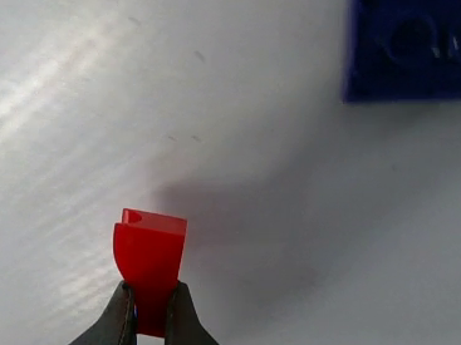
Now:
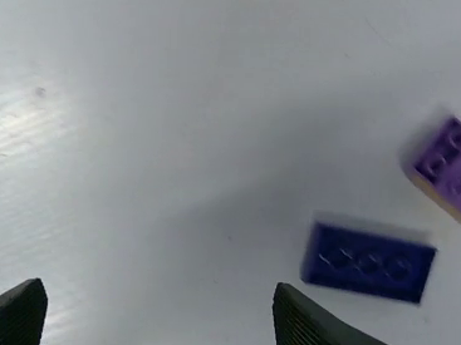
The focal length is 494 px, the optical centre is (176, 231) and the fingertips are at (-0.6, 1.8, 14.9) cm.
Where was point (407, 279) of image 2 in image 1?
out of view
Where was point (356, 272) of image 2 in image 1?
[445, 60]
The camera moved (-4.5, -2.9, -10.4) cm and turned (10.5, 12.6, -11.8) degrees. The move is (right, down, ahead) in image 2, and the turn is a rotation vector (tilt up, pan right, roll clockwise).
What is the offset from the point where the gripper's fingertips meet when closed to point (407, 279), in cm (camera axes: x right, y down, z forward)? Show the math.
Same point in image 1: out of view, so can't triangulate
Depth by eye: about 25.0 cm
Right of the camera = (x - centre x) * depth / focal length = (407 - 176) * 25.0 / 494 = 11.7 cm
Down from the camera = (y - centre y) * depth / focal length = (279 - 231) * 25.0 / 494 = 2.4 cm
From the fingertips = (right, down, depth) - fingertips = (11.7, 2.4, 25.0) - (-0.6, 1.8, 14.9) = (12.3, 0.6, 10.1) cm
Between the fingers? no
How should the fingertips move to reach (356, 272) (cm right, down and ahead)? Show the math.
Same point in image 1: (445, 60)
Lens distortion: small
With the camera's turn undone = (445, 60) rotated by (-10.5, -12.6, 11.8) degrees = (328, 207)
Parallax in y = 207 - 272 = -65 px
Pixels from centre = 207 - 231 = -24 px
Depth = (focal length * move down - pixels from centre * move ahead) / parallax = (494 * (-2.9) - (-24) * (-10.4)) / (-65) = (-1432.6 - 249.6) / (-65) = -1682.2 / (-65) = 25.9 cm
Right of the camera = (x - centre x) * depth / focal length = (356 - 176) * 25.9 / 494 = 9.4 cm
Down from the camera = (y - centre y) * depth / focal length = (272 - 231) * 25.9 / 494 = 2.1 cm
From the fingertips = (right, down, depth) - fingertips = (9.4, 2.1, 25.9) - (-0.6, 1.8, 14.9) = (10.0, 0.3, 11.0) cm
Between the fingers? no
